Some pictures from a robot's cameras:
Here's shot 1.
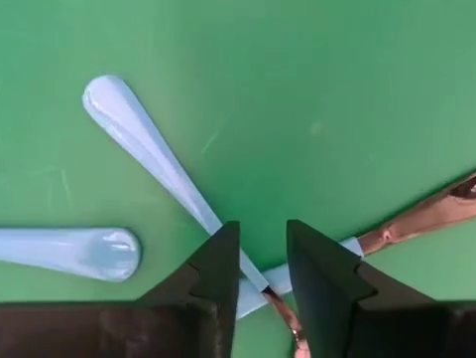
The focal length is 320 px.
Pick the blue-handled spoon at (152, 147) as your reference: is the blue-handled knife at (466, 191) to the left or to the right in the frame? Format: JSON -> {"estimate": "right"}
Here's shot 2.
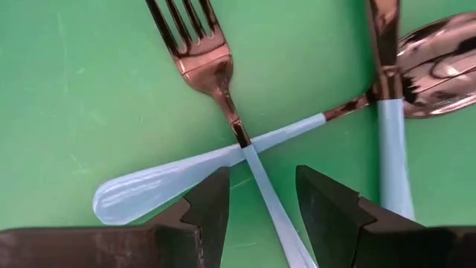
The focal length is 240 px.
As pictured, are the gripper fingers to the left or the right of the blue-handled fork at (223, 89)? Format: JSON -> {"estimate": "right"}
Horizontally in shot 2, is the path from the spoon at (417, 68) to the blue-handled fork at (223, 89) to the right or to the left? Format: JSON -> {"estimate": "left"}
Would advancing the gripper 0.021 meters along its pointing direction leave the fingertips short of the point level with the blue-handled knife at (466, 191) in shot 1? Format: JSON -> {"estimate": true}
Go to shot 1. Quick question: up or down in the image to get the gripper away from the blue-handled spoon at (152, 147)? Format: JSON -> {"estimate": "down"}
